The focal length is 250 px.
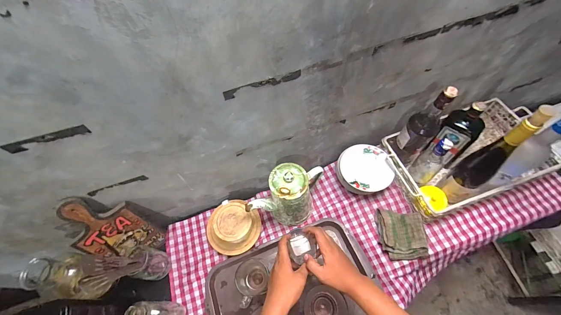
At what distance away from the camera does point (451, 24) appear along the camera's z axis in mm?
481

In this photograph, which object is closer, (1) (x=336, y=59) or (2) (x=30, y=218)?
(1) (x=336, y=59)

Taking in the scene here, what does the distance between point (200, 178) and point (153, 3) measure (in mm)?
428

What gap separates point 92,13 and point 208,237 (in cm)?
58.7

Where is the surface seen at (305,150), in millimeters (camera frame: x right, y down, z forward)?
(72, -20, 701)

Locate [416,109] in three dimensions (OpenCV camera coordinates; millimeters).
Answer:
(402, -141, 727)

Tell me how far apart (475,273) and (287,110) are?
4.856 feet

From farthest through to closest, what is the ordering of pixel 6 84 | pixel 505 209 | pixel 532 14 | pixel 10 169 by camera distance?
1. pixel 505 209
2. pixel 532 14
3. pixel 10 169
4. pixel 6 84

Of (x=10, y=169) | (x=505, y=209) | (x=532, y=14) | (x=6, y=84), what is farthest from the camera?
(x=505, y=209)

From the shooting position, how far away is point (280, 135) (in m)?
0.606

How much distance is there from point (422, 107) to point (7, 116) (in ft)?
2.912

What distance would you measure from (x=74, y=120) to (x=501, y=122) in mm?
1117

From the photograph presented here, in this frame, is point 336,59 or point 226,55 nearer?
point 226,55

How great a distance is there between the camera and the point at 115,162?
49.1 centimetres

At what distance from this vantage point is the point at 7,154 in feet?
1.303

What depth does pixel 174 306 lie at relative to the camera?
2.103 feet

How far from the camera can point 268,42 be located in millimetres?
383

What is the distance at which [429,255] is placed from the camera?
64.7 centimetres

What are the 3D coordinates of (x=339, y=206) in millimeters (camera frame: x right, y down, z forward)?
(179, 148, 741)

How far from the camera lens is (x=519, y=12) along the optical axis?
0.514 metres

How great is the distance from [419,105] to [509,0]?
0.287 metres

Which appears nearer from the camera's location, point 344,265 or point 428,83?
point 344,265

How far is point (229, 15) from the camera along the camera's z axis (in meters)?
0.329
